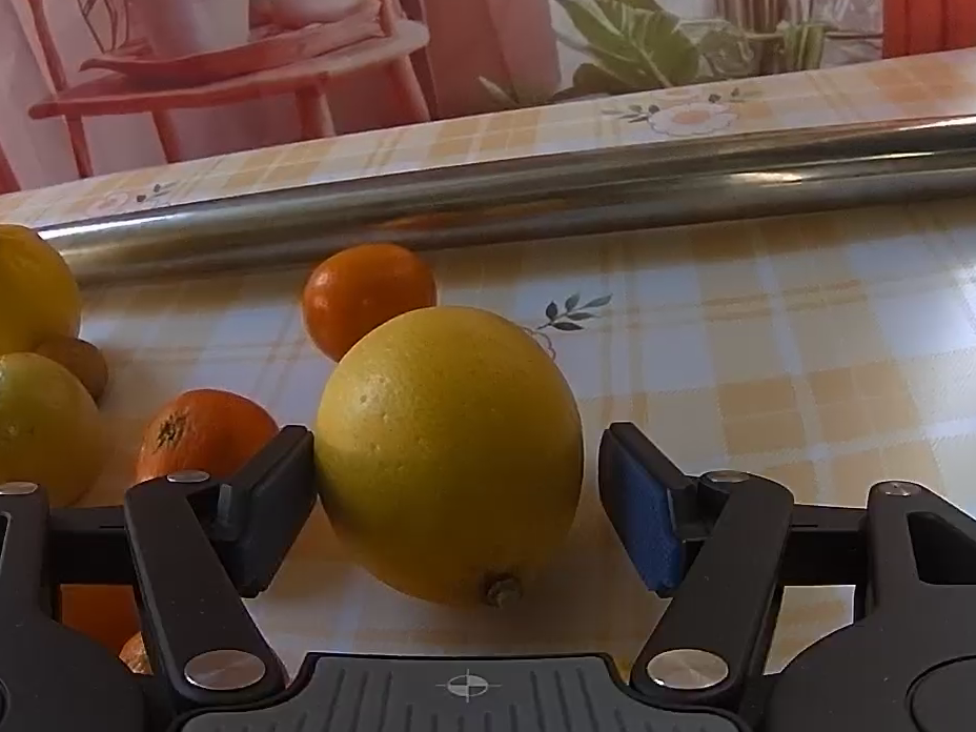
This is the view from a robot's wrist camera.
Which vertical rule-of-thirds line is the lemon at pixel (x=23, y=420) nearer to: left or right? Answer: left
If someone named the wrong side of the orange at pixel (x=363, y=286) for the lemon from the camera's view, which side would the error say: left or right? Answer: right
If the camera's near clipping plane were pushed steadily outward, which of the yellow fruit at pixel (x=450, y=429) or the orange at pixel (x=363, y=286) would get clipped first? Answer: the yellow fruit
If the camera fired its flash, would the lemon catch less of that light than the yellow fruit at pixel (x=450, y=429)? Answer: yes
